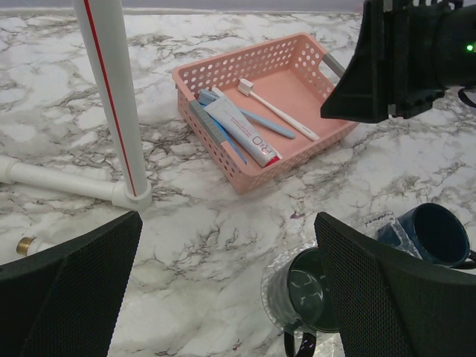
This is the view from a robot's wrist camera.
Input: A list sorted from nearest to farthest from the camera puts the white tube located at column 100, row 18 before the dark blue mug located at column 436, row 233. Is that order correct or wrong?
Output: correct
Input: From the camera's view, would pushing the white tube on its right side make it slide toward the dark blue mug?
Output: no
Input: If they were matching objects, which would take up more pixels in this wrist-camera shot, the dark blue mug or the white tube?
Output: the white tube
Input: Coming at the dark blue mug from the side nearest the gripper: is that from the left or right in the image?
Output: left
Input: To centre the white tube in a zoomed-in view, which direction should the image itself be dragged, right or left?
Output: right
